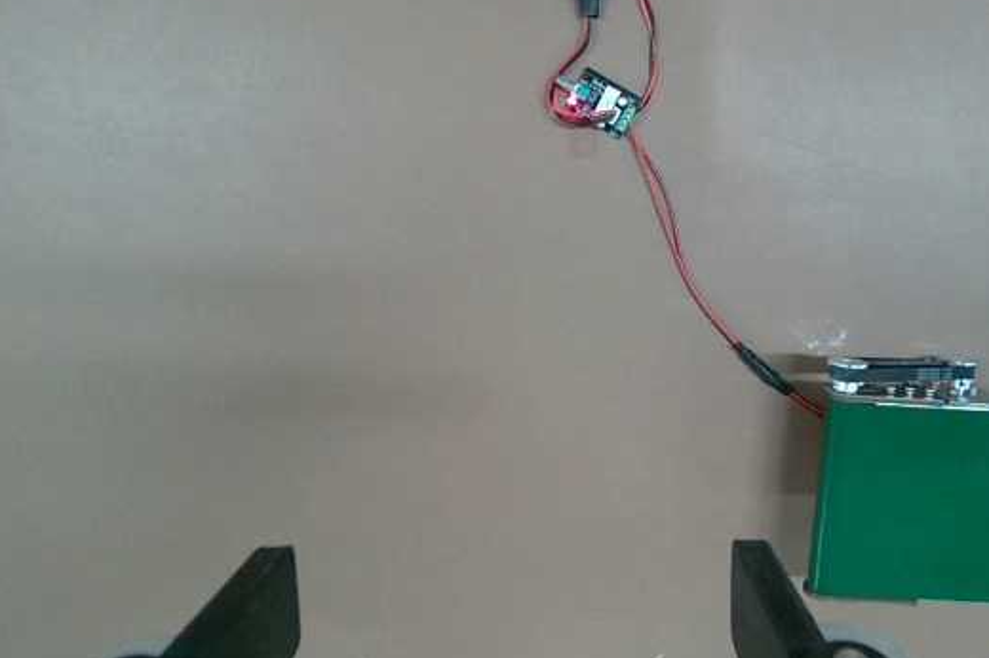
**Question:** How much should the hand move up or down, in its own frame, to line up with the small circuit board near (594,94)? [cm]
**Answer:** Up by 16.8 cm

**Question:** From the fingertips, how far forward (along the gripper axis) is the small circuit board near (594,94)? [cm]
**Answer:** Approximately 40.5 cm

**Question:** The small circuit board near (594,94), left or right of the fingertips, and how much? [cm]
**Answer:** Right by 3.1 cm

